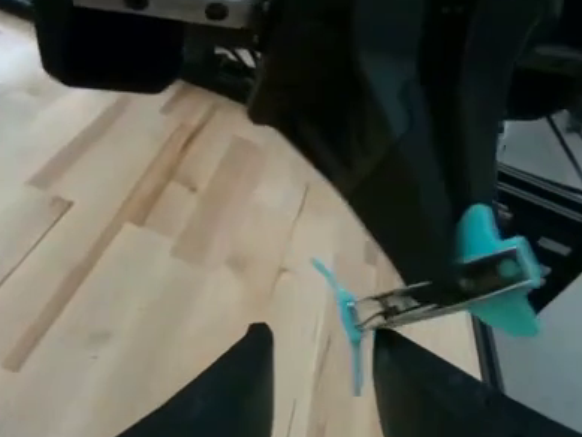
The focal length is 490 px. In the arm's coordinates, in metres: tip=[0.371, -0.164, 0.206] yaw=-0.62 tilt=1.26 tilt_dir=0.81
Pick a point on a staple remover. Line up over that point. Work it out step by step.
Staple remover: pixel (434, 295)
Where the gripper would land: below the picture
Gap right in the picture ≈ 0.019 m
Gap up in the picture ≈ 0.008 m
Picture right, in the arm's axes = (cos(yaw), sin(yaw)) = (cos(-0.62), sin(-0.62)) = (0.814, -0.581)
Picture up, in the arm's axes = (-sin(yaw), cos(yaw)) = (0.581, 0.814)
Move = gap right × picture right + gap up × picture up = 0.019 × (0.814, -0.581) + 0.008 × (0.581, 0.814) = (0.020, -0.005) m
New position = tip + move = (0.371, -0.164) + (0.020, -0.005) = (0.391, -0.169) m
Distance to move = √(0.020² + (-0.005)²) = 0.021 m
Lined up to begin with (within 0.02 m)? 0.021 ≥ 0.02, so no
